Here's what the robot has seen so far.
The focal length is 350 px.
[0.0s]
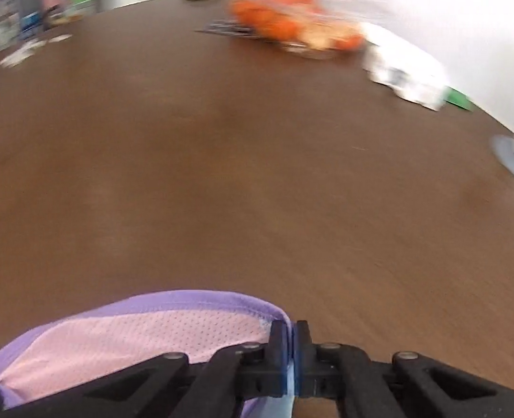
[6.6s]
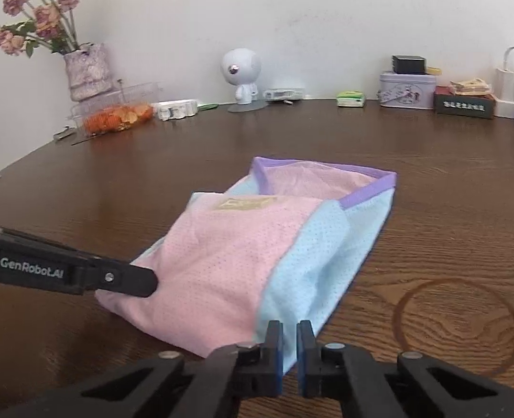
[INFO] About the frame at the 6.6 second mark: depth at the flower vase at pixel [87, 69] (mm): 867
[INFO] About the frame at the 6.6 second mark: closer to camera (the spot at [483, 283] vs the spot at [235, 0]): spot at [483, 283]
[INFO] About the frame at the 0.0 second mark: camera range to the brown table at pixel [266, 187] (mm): 252
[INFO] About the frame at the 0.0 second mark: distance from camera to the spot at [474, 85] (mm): 397
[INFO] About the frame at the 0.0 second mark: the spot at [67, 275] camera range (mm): 193
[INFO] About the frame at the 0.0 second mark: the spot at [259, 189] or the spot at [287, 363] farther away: spot at [259, 189]
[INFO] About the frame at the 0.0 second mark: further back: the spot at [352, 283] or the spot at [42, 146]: spot at [42, 146]
